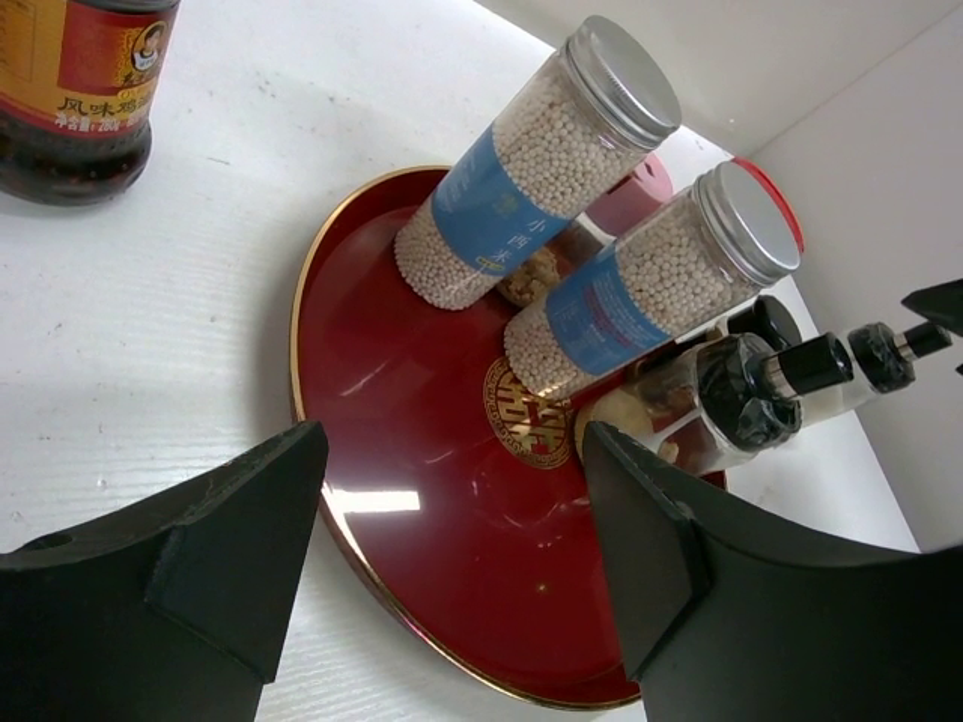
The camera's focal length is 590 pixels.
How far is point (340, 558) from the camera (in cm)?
23.8
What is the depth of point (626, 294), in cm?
27.6
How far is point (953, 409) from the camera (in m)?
0.650
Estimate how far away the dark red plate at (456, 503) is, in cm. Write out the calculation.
Actual size ~ 24.7 cm
Edge pixels: (375, 183), (506, 692)
Size in the image = sqrt((506 - 375)**2 + (692 - 183)**2) = 526 px
Depth = focal length * actual size / size in the image = 590 * 24.7 / 526 = 27.7 cm
